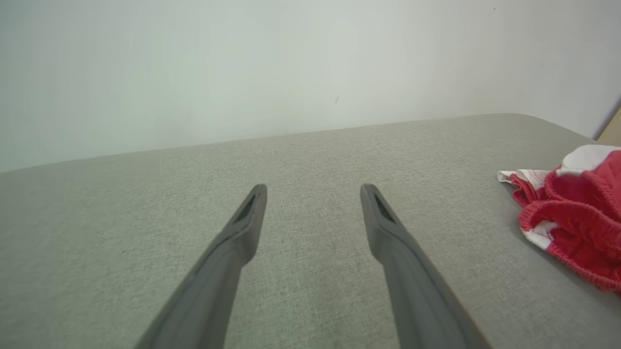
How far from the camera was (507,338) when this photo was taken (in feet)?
0.424

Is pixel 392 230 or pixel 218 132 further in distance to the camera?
pixel 218 132

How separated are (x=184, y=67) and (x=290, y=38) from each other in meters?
0.178

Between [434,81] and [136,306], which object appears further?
[434,81]

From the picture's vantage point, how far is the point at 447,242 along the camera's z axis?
0.594ft

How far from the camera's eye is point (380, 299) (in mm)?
145

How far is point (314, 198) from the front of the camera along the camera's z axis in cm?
21.7

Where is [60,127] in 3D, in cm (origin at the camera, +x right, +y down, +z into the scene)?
(-41.2, -6.7, 37.3)

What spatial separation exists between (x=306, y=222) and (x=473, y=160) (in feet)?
0.785

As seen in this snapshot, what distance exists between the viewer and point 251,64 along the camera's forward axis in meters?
0.397

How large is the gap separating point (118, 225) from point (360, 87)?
16.80 inches

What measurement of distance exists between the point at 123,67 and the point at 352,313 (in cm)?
45.0

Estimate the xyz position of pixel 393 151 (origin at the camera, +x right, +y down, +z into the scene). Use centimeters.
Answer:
(10.8, -2.0, 30.3)

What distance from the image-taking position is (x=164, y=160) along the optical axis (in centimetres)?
27.8

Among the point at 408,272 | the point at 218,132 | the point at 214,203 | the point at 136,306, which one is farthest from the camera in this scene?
the point at 218,132

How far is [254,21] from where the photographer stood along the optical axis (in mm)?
367

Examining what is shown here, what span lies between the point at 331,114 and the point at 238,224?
0.419m

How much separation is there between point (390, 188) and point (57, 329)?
259 millimetres

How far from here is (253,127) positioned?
1.483ft

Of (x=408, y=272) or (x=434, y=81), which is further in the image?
(x=434, y=81)

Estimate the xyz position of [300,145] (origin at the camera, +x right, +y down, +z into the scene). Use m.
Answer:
(-0.012, -0.030, 0.315)

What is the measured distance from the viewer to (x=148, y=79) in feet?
1.221

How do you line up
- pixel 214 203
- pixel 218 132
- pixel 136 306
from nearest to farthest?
pixel 136 306 < pixel 214 203 < pixel 218 132
